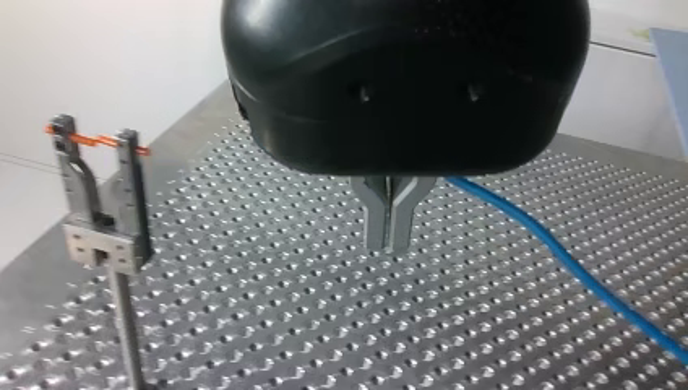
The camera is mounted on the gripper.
How far does the clip post seen at <101, 213> sit from the spot at <141, 233>? In meters, please.
0.021
Which is further into the scene, the clip post seen at <101, 213> or the spot at <661, 73>?
spot at <661, 73>
How far is the spot at <33, 78> from me, looking through this camera? In meters, please.
1.377
Say the depth of the spot at <224, 200>. In meters, please.
0.440
How far off is the spot at <141, 233> from whoever took this picture? In meters, please.
0.204
What's the distance from my viewpoint to the spot at <580, 371>? In meters, please.
0.345
Along the viewing direction, how far away is the spot at <471, 218>? In meters, please.
0.477
camera to the spot at <122, 181> distance pls
In meters, please.
0.189
